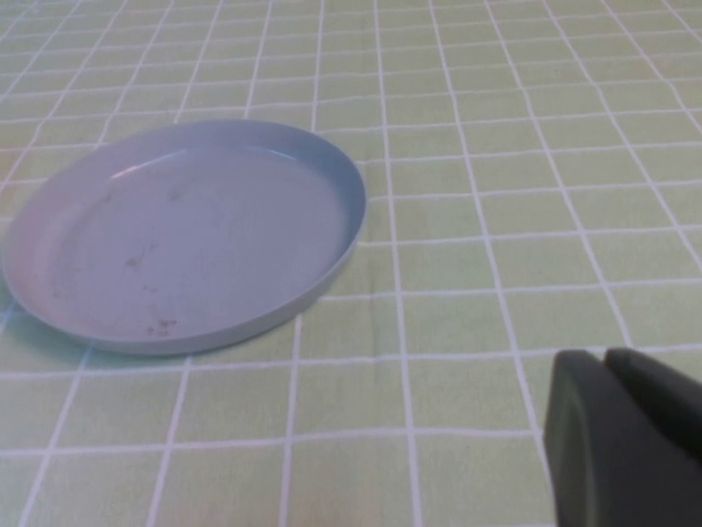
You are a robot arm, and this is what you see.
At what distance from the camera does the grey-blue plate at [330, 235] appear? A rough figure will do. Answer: 15 inches
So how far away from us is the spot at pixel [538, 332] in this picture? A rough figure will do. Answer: 12 inches
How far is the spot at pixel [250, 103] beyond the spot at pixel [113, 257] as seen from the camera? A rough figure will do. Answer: 5 inches
